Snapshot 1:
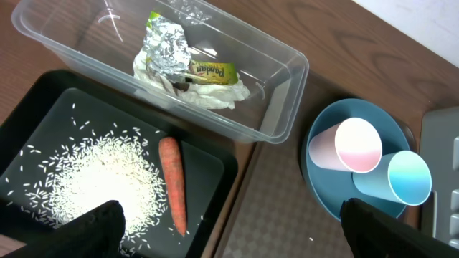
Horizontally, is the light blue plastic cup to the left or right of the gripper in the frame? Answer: Right.
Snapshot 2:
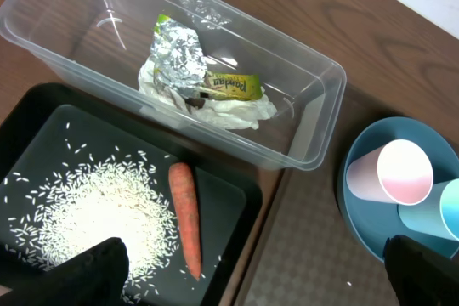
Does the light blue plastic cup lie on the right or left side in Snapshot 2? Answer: Right.
